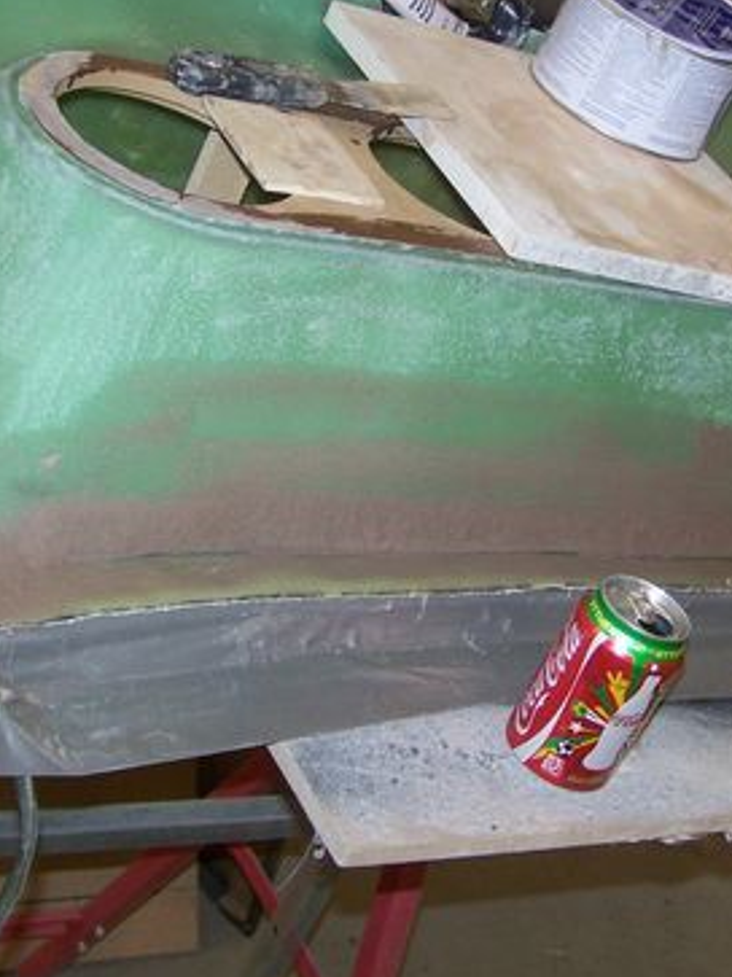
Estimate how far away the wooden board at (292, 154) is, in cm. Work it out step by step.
Edges: (202, 102), (383, 206)
True size ≈ 12.0 cm
Apparent size = √((383 - 202)² + (206 - 102)²) = 209 px
Focal length ≈ 1890 px
Distance from the camera = focal length × true size / apparent size = 1890 × 12.0 / 209 = 108.5 cm
